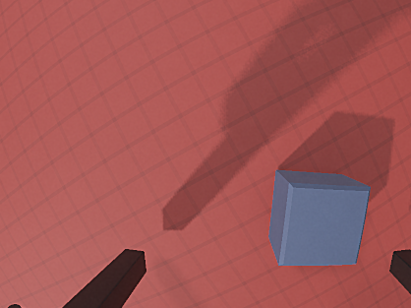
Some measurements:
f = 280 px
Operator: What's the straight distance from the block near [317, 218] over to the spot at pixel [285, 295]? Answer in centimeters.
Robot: 6.1 centimeters
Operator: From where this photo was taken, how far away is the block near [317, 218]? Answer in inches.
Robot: 3.6 inches
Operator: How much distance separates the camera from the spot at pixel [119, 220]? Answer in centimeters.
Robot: 13.0 centimeters
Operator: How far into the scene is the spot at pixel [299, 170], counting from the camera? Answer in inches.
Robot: 4.8 inches
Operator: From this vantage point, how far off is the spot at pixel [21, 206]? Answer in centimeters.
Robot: 13.6 centimeters
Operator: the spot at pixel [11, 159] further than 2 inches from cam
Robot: yes
